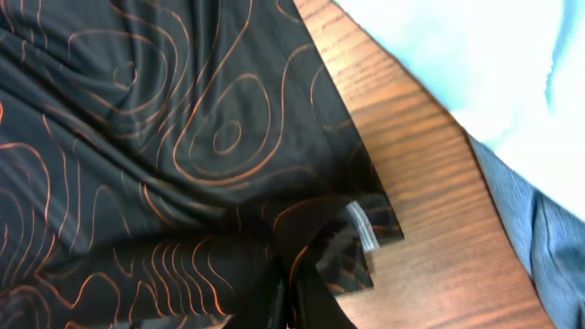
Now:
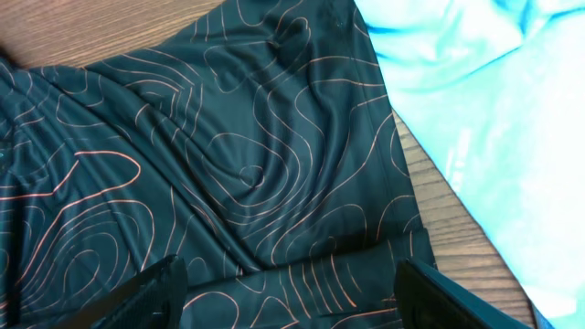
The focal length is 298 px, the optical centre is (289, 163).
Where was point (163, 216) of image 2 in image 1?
[47, 150]
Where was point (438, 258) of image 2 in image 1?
[355, 114]
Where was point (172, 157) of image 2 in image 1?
[28, 78]
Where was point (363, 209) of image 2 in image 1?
[259, 79]
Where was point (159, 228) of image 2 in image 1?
[50, 166]
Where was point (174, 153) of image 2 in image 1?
[31, 73]
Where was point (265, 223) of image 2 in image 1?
[157, 126]
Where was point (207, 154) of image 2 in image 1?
[70, 65]
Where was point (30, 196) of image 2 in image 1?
out of view
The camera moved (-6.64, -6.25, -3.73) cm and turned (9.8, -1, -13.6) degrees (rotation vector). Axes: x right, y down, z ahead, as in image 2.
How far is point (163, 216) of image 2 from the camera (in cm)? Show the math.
Same point in image 1: (47, 150)
Lens distortion: small
With the camera's turn undone = (47, 150) rotated by (-9.8, 1, 13.6) degrees = (61, 146)
Disparity in x = 61 − 163 = -102 px
Pixels from centre = 61 − 289 = -228 px
Depth = (focal length × move right − pixels from centre × move ahead) / disparity = (298 × (-6.64) − (-228) × (-3.73)) / (-102) = (-1978.72 − 850.44) / (-102) = -2829.16 / (-102) = 27.7 cm
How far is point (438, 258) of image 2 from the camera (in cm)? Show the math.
Same point in image 1: (355, 114)
Lens distortion: small
With the camera's turn undone = (355, 114) rotated by (-9.8, 1, 13.6) degrees = (363, 182)
Disparity in y = 182 − 258 = -76 px
Pixels from centre = 182 − 163 = 19 px
Depth = (focal length × move down − pixels from centre × move ahead) / disparity = (298 × (-6.25) − 19 × (-3.73)) / (-76) = (-1862.5 − (-70.87)) / (-76) = -1791.63 / (-76) = 23.6 cm
